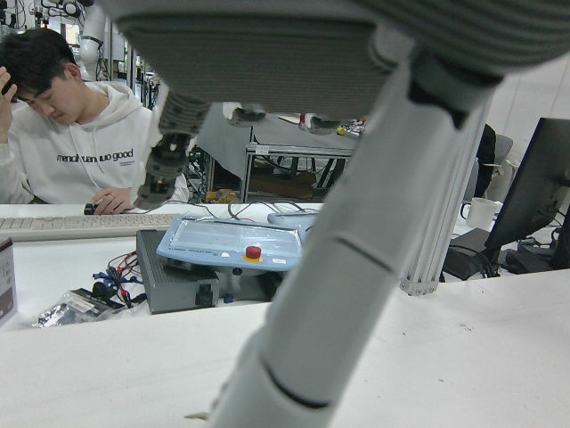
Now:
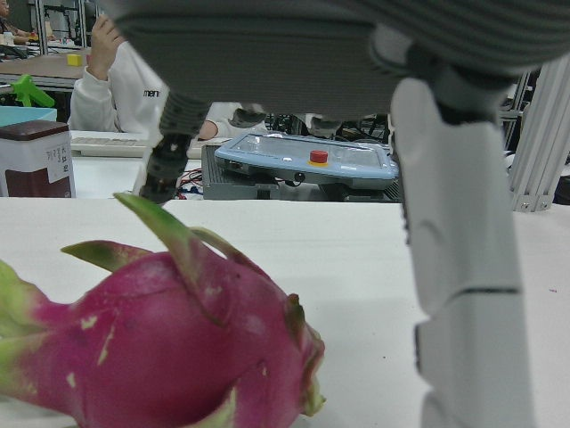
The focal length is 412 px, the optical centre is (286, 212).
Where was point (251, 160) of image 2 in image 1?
[192, 258]
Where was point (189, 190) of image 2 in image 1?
[129, 280]
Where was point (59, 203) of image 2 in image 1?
[22, 337]
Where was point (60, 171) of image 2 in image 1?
[4, 285]
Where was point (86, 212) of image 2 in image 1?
[53, 346]
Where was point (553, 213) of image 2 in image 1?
[439, 294]
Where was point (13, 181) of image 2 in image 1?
out of view
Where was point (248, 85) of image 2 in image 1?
on the gripper
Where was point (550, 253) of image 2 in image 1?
[438, 340]
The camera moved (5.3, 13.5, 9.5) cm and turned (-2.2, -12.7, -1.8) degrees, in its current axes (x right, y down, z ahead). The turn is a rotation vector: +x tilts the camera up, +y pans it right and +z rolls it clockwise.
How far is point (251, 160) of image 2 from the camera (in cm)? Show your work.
In image 1: (192, 258)
Lens distortion: small
Corrected for the turn = (192, 258) rotated by (2.2, 12.7, 1.8) degrees = (284, 240)
Shift in y = 240 - 160 = 80 px
Pixels from centre = 240 - 212 = 28 px
Depth = (focal length * move down - pixels from centre * move ahead) / shift = (412 * 13.5 - 28 * 9.5) / 80 = (5562 - 266) / 80 = 5296 / 80 = 66.2 cm
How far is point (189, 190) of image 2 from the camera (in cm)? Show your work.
In image 1: (129, 280)
Lens distortion: small
Corrected for the turn = (129, 280) rotated by (2.2, 12.7, 1.8) degrees = (226, 257)
Shift in y = 257 - 190 = 67 px
Pixels from centre = 257 - 212 = 45 px
Depth = (focal length * move down - pixels from centre * move ahead) / shift = (412 * 13.5 - 45 * 9.5) / 67 = (5562 - 427.5) / 67 = 5134.5 / 67 = 76.6 cm
